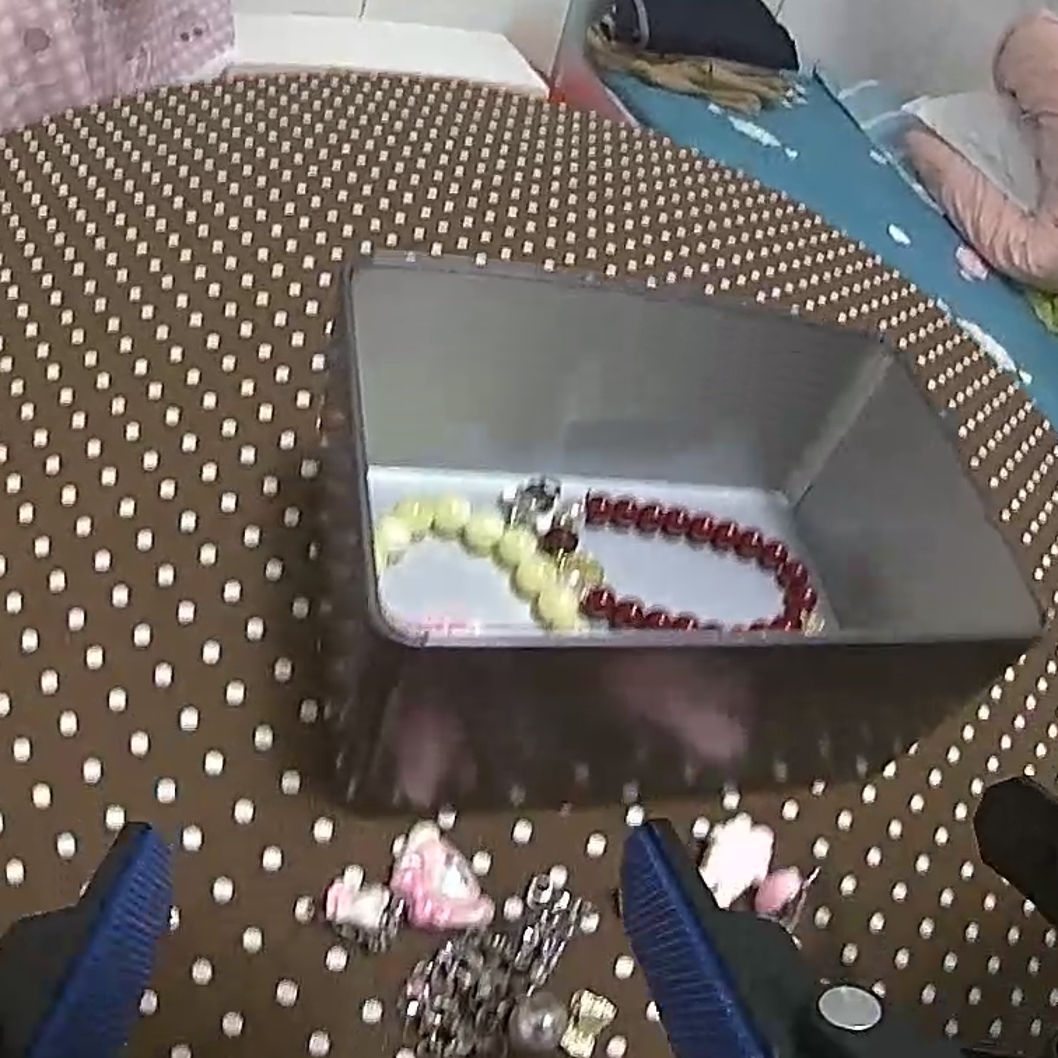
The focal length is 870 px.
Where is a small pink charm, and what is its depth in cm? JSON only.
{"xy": [434, 882], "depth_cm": 16.3}
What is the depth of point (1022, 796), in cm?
12.5
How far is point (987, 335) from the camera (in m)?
0.96
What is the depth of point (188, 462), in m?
0.22
